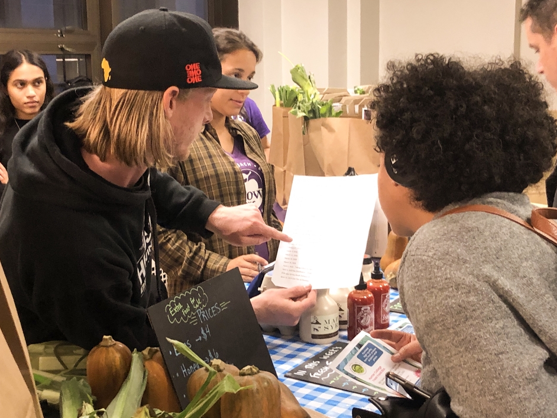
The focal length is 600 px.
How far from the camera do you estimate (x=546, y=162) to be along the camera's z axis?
3.28ft

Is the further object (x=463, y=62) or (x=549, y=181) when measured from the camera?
(x=549, y=181)

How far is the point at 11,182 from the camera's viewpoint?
116 centimetres

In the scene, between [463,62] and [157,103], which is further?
[157,103]

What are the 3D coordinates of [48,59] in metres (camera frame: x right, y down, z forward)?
(-1.50, -0.97, 3.91)

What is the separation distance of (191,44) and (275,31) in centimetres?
303

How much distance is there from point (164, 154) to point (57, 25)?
10.1ft

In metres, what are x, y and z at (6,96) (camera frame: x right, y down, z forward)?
(-1.57, -0.65, 3.46)

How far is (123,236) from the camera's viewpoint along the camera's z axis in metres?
1.23

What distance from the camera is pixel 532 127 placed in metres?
0.96

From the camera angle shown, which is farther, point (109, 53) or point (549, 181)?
point (549, 181)

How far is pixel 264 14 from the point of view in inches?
160

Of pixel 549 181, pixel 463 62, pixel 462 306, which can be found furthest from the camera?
pixel 549 181

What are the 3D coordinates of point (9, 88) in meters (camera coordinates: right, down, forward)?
(-1.55, -0.69, 3.45)

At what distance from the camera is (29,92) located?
346 centimetres

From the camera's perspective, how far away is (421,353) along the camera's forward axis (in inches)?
50.8

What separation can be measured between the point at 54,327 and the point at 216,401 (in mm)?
479

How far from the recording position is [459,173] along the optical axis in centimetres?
95

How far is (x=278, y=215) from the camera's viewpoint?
2864 millimetres

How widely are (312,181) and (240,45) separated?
2.72ft

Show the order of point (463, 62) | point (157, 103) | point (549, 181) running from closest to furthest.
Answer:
point (463, 62), point (157, 103), point (549, 181)

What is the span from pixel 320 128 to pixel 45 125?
1.39m

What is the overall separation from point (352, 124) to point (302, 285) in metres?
1.03
